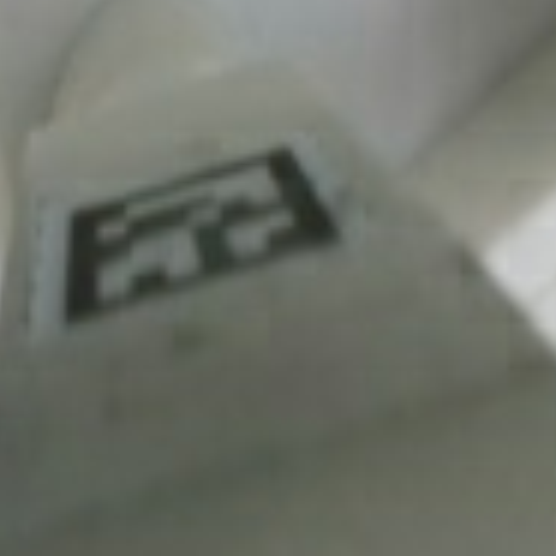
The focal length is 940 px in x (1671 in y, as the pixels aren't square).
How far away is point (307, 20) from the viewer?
0.472ft

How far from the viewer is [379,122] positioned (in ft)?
0.49

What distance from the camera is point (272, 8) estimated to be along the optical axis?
142mm

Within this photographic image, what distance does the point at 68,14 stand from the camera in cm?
13.5

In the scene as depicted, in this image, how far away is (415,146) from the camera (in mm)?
152

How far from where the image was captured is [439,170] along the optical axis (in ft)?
0.48
